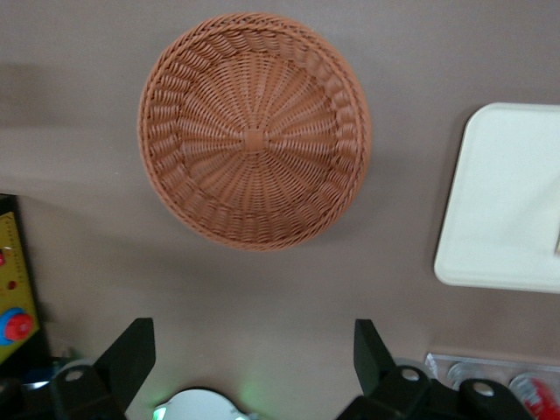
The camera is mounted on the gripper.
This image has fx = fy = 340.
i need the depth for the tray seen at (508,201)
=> 47.8cm.
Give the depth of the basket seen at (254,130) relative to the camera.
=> 46.0cm.
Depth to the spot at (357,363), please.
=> 14.0cm.
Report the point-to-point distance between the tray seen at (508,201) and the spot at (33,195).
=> 71.9cm.
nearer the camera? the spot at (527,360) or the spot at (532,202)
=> The spot at (532,202).
